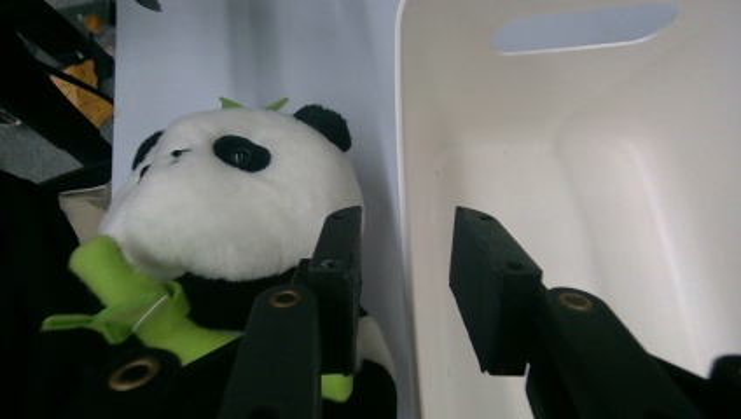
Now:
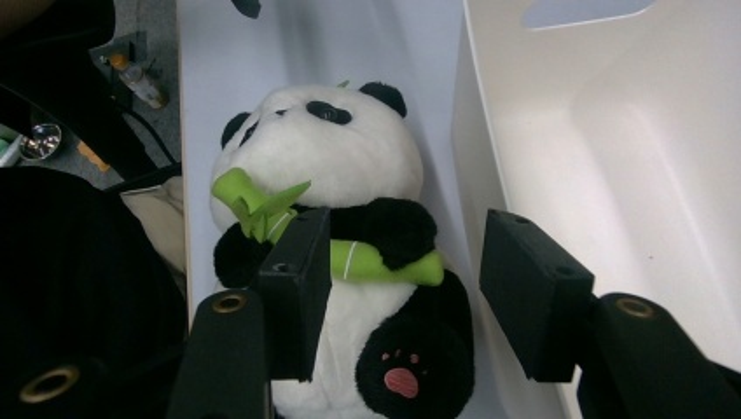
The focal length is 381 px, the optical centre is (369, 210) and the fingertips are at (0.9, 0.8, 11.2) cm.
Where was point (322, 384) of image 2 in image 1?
out of view
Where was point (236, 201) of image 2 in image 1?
[93, 285]
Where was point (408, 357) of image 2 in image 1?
out of view
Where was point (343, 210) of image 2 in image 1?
[246, 284]
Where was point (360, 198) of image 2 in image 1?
[269, 269]
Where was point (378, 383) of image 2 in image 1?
out of view
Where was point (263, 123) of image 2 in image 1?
[152, 168]
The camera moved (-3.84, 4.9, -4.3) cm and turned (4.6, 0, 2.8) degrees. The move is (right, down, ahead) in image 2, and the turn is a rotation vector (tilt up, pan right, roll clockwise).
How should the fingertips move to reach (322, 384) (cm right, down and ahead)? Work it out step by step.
Match in image 1: out of view, so can't triangulate
Depth ≈ 17.6 cm
Right of the camera = (x − centre x) × depth ÷ focal length = (322 − 369) × 17.6 ÷ 381 = -2.2 cm
Down from the camera = (y − centre y) × depth ÷ focal length = (384 − 210) × 17.6 ÷ 381 = 8.0 cm
From the fingertips = (right, down, depth) − fingertips = (-2.2, 8.0, 17.6) − (0.9, 0.8, 11.2) = (-3.1, 7.2, 6.4) cm
Between the fingers? no
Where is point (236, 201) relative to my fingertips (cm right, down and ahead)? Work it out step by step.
Match in image 1: (93, 285)
Lens distortion: small
Without the rotation = (93, 285) rotated by (-4.6, 0, -2.8) degrees = (92, 331)
Disparity in x = 92 − 236 = -144 px
Pixels from centre = 92 − 369 = -277 px
Depth = (focal length × move right − pixels from centre × move ahead) ÷ disparity = (381 × (-3.84) − (-277) × (-4.3)) ÷ (-144) = (-1463.04 − 1191.1) ÷ (-144) = -2654.14 ÷ (-144) = 18.4 cm
Right of the camera = (x − centre x) × depth ÷ focal length = (236 − 369) × 18.4 ÷ 381 = -6.4 cm
Down from the camera = (y − centre y) × depth ÷ focal length = (201 − 210) × 18.4 ÷ 381 = -0.4 cm
From the fingertips = (right, down, depth) − fingertips = (-6.4, -0.4, 18.4) − (0.9, 0.8, 11.2) = (-7.3, -1.2, 7.2) cm
Between the fingers? no
